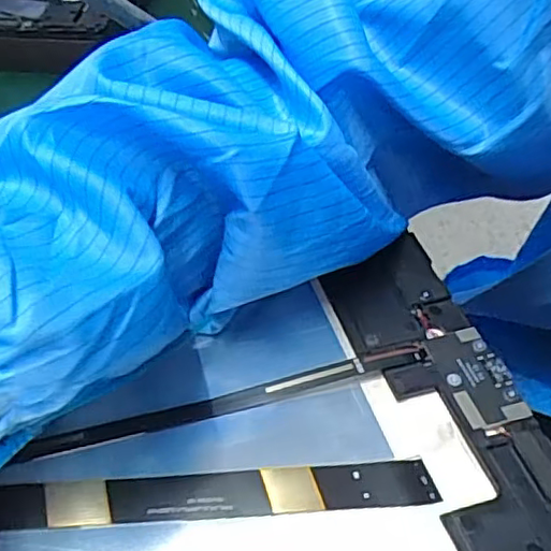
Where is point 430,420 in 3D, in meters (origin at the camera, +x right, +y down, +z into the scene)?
(0.049, 0.047, 0.215)

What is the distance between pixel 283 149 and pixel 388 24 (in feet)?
0.265

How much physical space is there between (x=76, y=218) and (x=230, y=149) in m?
0.045

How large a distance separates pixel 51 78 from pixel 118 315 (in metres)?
0.301

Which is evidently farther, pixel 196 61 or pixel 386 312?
pixel 386 312

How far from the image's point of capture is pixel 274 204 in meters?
0.188

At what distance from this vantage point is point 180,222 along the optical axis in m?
0.200

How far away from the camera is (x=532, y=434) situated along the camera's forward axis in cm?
21.1

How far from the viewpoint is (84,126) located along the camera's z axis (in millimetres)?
176

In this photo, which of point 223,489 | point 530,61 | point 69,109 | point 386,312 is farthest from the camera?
point 386,312

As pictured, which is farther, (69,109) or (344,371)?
(344,371)

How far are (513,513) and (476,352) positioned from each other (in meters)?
0.056

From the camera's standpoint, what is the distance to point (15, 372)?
0.138m

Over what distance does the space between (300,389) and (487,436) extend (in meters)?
0.060

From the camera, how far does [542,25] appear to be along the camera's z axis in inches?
8.31

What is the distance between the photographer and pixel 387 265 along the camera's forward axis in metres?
0.253

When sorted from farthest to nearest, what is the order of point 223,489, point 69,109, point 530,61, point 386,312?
1. point 386,312
2. point 530,61
3. point 223,489
4. point 69,109

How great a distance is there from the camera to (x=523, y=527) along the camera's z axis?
0.190 m

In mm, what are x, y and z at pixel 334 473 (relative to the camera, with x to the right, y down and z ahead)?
(17, 60, 201)

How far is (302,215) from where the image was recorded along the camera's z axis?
199 mm

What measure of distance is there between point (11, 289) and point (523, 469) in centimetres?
15.7

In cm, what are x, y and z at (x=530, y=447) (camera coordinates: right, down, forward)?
(7.7, 5.3, 20.8)

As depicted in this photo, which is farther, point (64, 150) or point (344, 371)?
point (344, 371)
